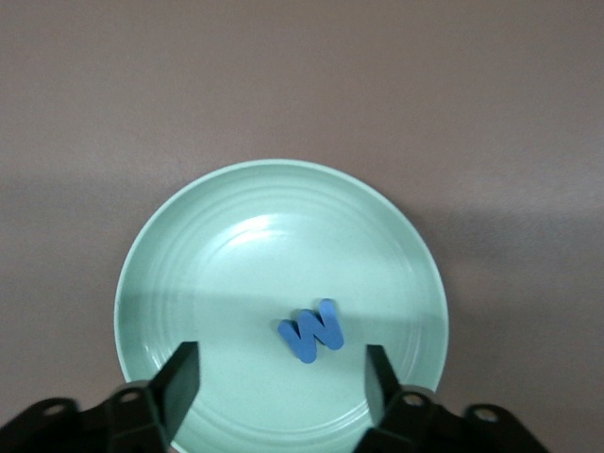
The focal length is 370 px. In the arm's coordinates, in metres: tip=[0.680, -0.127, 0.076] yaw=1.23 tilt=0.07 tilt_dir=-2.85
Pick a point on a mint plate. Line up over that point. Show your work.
Mint plate: at (170, 255)
Spot straight below the gripper: (293, 325)
Error right in the picture ~ -0.077 m
Error up in the picture ~ 0.047 m
Picture right, in the arm's axes = (cos(yaw), sin(yaw)) = (cos(1.23), sin(1.23)) = (0.334, 0.942)
Picture up, in the arm's axes = (-sin(yaw), cos(yaw)) = (-0.942, 0.334)
Move = error right * picture right + error up * picture up = -0.077 * (0.334, 0.942) + 0.047 * (-0.942, 0.334) = (-0.070, -0.057) m
Goal = tip + move = (0.680, -0.127) + (-0.070, -0.057) = (0.610, -0.184) m
Length of the move = sqrt((-0.070)**2 + (-0.057)**2) = 0.090 m
Lined up before the move (within 0.02 m)? 0.090 >= 0.02, so no
